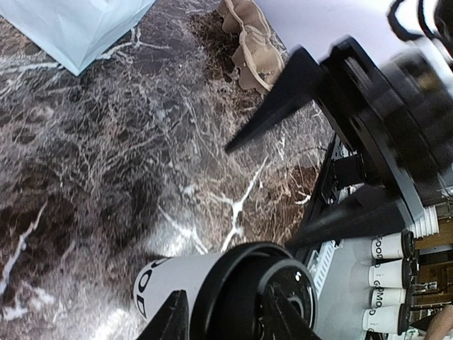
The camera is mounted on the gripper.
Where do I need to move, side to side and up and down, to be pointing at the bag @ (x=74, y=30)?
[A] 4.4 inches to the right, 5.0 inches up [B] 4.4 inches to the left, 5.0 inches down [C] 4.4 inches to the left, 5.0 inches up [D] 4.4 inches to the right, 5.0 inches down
C

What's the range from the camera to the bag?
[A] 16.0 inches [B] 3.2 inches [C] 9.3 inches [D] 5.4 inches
D

